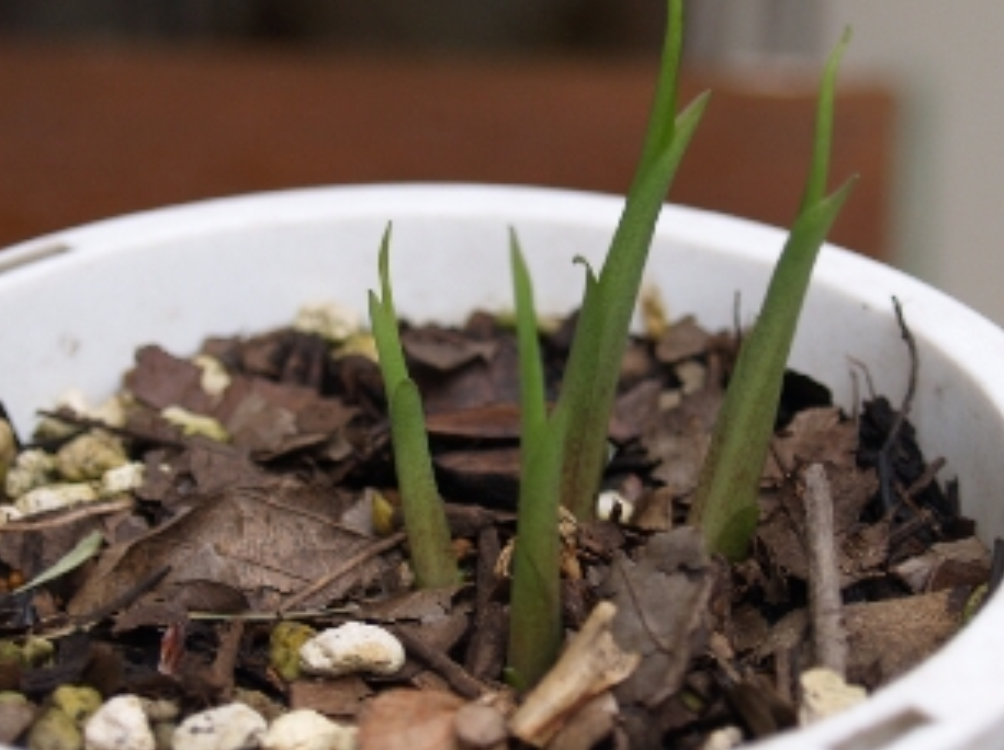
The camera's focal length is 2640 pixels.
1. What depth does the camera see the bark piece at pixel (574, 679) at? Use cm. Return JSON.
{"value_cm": 27.9}
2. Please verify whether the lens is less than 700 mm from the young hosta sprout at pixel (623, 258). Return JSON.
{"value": true}
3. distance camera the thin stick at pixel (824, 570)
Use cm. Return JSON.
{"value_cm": 29.9}
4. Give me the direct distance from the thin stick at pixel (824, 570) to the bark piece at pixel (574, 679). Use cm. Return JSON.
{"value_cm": 3.7}
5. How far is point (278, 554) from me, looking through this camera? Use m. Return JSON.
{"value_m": 0.315}
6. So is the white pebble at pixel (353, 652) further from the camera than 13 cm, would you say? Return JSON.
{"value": true}
